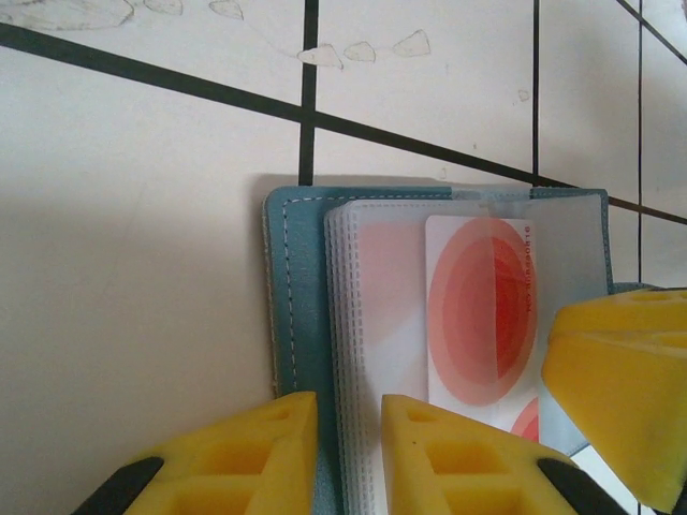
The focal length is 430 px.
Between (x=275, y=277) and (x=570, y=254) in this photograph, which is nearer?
(x=275, y=277)

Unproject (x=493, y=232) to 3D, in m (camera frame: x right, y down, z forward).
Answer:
(0.045, -0.008, 0.126)

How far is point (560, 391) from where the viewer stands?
0.110 metres

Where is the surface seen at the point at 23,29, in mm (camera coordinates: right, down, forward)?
(-52, -38, 69)

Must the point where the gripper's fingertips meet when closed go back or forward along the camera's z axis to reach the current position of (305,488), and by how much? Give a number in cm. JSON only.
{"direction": "back", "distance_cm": 2.0}

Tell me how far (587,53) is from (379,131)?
5.25 inches

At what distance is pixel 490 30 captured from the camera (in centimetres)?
14.3

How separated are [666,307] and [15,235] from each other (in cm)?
15.8

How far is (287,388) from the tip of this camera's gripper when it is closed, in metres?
0.015

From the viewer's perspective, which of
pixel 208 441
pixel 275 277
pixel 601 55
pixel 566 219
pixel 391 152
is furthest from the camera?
pixel 601 55

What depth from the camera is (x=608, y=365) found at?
97 mm

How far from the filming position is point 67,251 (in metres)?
0.072

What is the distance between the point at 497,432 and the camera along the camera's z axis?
0.071 meters

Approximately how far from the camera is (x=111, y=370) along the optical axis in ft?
0.250

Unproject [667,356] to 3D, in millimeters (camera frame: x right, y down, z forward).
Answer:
(65, 19, 84)

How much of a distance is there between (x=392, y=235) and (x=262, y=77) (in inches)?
1.81

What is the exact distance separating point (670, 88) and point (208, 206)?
283 millimetres

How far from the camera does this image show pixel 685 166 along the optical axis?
0.844 ft

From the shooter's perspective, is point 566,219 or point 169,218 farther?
point 566,219

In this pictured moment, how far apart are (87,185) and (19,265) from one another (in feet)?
0.056

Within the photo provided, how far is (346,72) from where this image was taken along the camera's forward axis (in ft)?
0.353

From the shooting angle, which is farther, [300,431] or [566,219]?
[566,219]

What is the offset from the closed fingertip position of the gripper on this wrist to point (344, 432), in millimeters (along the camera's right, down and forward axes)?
(-1, 5, 3)

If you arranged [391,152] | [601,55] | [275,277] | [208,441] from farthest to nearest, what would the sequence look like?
[601,55]
[391,152]
[275,277]
[208,441]

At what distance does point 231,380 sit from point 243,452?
0.021 m

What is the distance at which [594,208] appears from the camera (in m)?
0.180

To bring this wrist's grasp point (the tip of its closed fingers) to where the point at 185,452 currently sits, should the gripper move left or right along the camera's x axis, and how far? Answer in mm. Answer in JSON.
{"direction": "left", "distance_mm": 26}
